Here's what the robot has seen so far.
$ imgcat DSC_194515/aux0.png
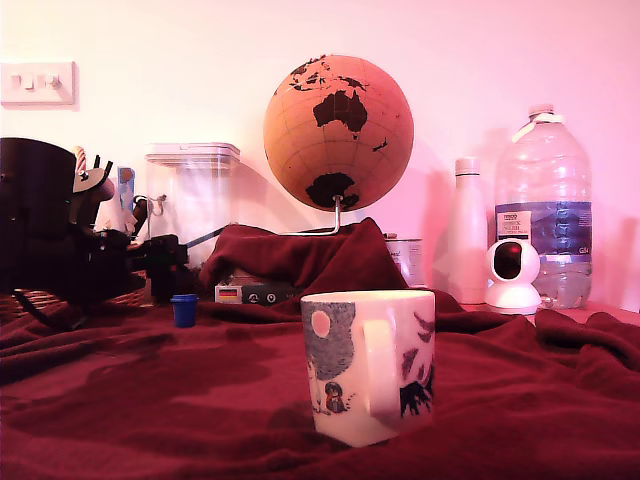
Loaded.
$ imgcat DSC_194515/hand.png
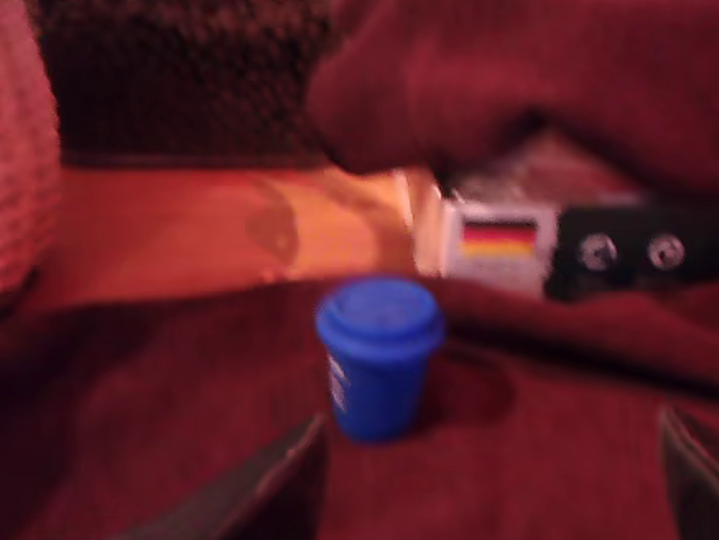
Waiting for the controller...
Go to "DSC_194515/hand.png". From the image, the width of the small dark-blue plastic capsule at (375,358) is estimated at 3.1 centimeters.
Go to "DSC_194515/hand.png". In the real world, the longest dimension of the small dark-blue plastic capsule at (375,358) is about 4.6 centimeters.
